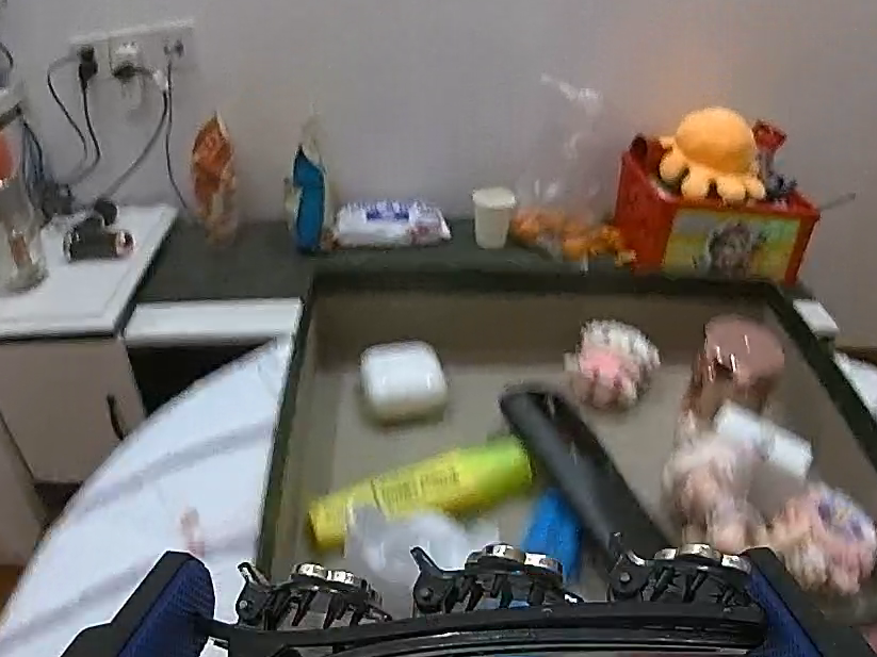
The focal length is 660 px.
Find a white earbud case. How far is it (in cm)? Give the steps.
Pixel: (401, 381)
Opposite edges: (360, 389), (444, 375)
Apparent size = √((444 - 360)² + (389 - 375)²) = 85 px
Real size ≈ 4.4 cm
Depth = focal length · real size / apparent size = 660 · 4.4 / 85 = 34.2 cm
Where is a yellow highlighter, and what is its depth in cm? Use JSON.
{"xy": [420, 488], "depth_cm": 28.7}
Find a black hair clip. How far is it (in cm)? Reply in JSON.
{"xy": [489, 626], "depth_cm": 9.3}
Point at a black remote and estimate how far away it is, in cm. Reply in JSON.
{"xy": [580, 466], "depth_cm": 28.7}
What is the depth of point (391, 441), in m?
0.328
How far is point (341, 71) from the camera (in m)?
1.030
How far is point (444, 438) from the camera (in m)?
0.332
